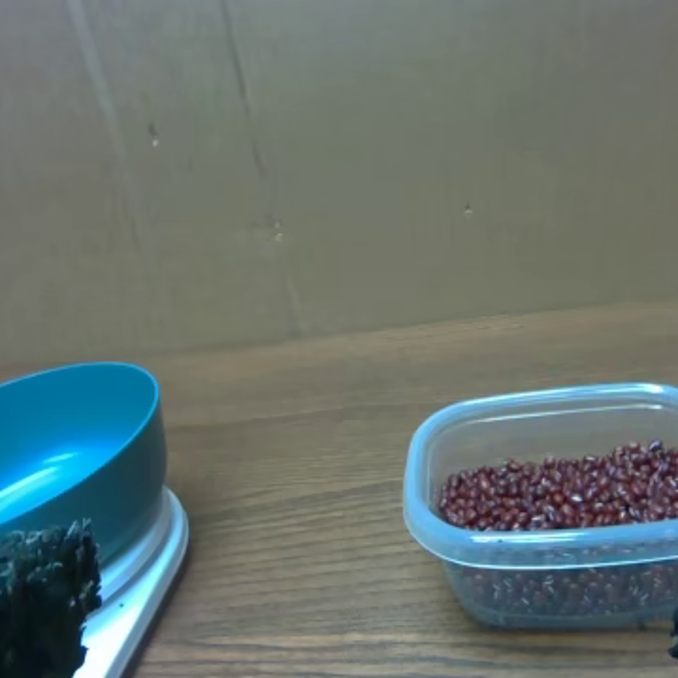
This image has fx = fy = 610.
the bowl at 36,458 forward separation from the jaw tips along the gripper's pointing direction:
10.1 inches
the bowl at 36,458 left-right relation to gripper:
left
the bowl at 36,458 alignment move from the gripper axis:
left 9.5 inches, down 6.7 inches
